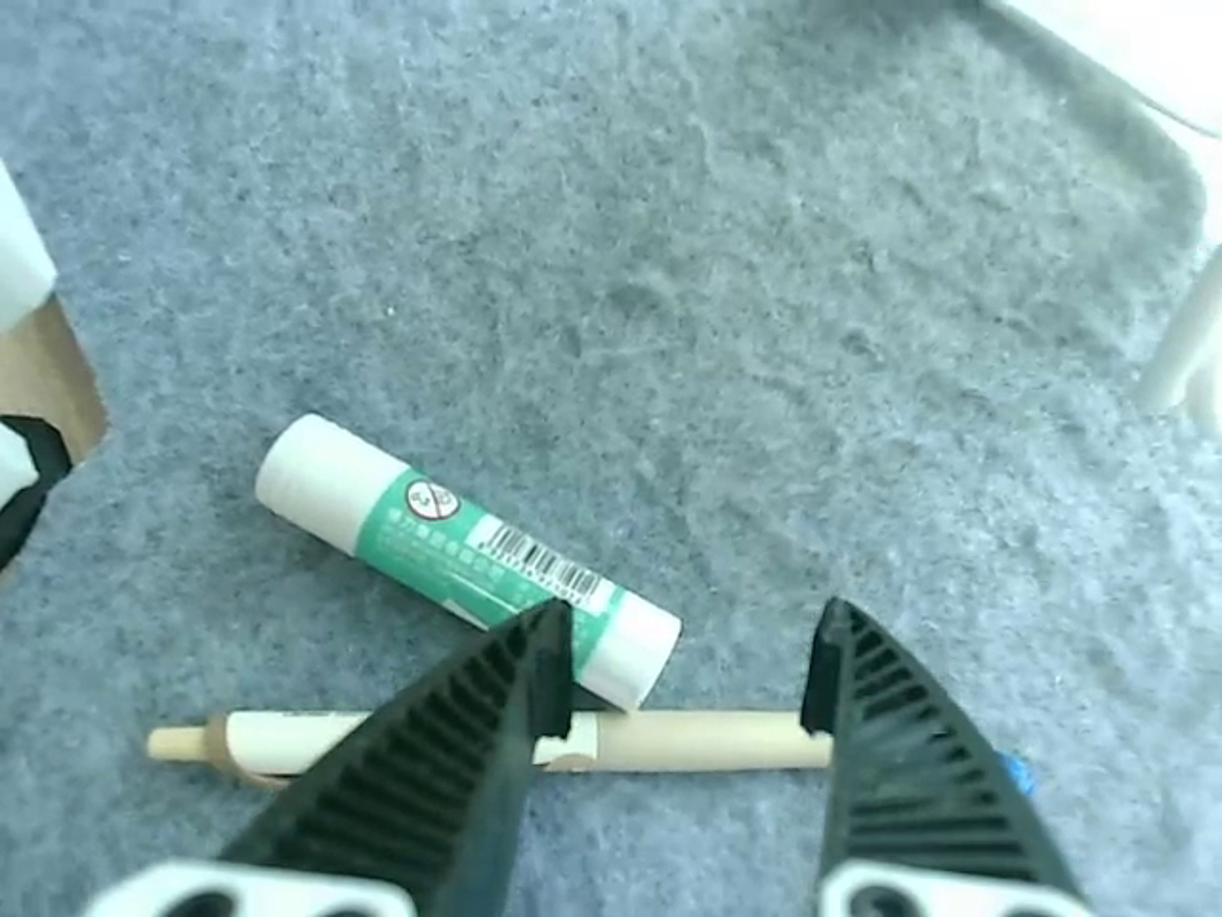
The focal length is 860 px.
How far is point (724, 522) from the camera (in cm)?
18.2
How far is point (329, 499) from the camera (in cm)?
15.4
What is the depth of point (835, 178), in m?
0.216
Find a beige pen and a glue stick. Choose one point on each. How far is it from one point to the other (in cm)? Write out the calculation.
Beige pen: at (264, 746), depth ≈ 14.7 cm
Glue stick: at (358, 497), depth ≈ 15.4 cm
Offset in the image plane ≈ 4.4 cm
Depth offset = 15.4 − 14.7 = 0.7 cm
Distance = √(offset in the image plane² + depth offset²) = √(4.4² + 0.7²) = 4.5 cm
